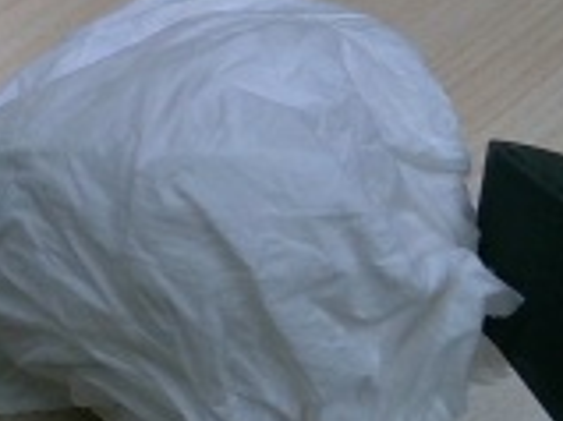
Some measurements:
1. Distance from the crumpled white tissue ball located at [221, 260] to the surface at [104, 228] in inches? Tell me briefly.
Roughly 0.5 inches.
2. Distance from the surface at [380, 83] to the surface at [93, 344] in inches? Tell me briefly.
Roughly 1.6 inches.
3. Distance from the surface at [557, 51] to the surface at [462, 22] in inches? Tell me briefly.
Roughly 0.7 inches.
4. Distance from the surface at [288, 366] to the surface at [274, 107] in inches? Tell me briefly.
Roughly 1.0 inches.
